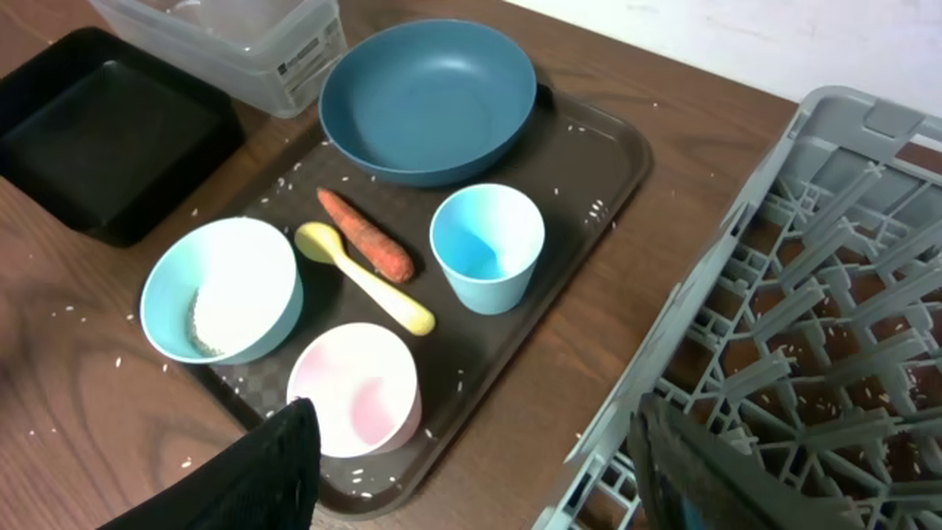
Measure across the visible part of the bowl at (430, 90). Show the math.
Actual size: about 19.8 cm
Opposite edges: (320, 103), (533, 103)
Apparent size = 533 - 320 = 213 px
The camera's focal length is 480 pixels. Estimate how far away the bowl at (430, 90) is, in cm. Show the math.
Distance = focal length * actual size / apparent size = 480 * 19.8 / 213 = 44.6 cm
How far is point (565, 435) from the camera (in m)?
0.335
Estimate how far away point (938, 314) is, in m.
0.338
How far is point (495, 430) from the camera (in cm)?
34.0
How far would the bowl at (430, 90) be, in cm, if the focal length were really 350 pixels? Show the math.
Distance = focal length * actual size / apparent size = 350 * 19.8 / 213 = 32.5 cm
